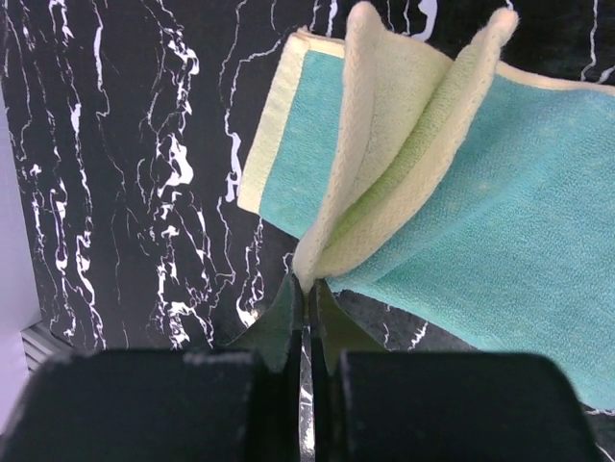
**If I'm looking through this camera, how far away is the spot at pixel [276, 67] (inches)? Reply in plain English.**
Looking through the camera, the spot at pixel [276, 67] is about 9.3 in away.

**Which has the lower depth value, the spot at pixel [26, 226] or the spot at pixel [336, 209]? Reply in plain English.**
Between the spot at pixel [26, 226] and the spot at pixel [336, 209], the lens is nearest to the spot at pixel [336, 209].

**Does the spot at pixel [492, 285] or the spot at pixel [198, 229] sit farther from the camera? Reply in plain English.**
In terms of distance to the camera, between the spot at pixel [492, 285] and the spot at pixel [198, 229] the larger belongs to the spot at pixel [198, 229].

